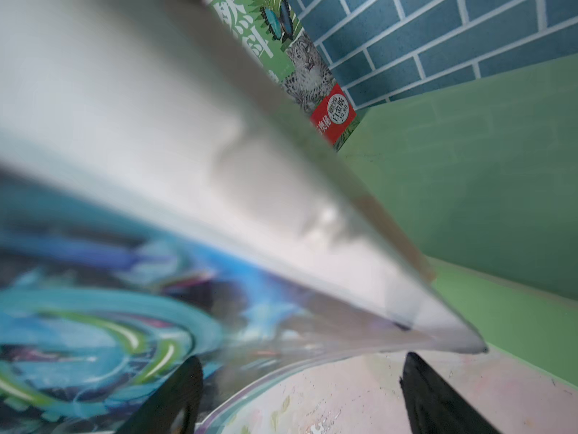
Is the spot at (520, 326) more than 400 millimeters from where the picture was taken?
A: No
B: Yes
A: No
Is the spot at (571, 336) more than 100 millimeters from where the picture was taken?
A: Yes
B: No
A: Yes
Is the spot at (404, 65) more than 200 millimeters from where the picture was taken?
A: Yes
B: No
A: Yes
Is the spot at (525, 26) more than 100 millimeters from where the picture was taken?
A: Yes
B: No
A: Yes
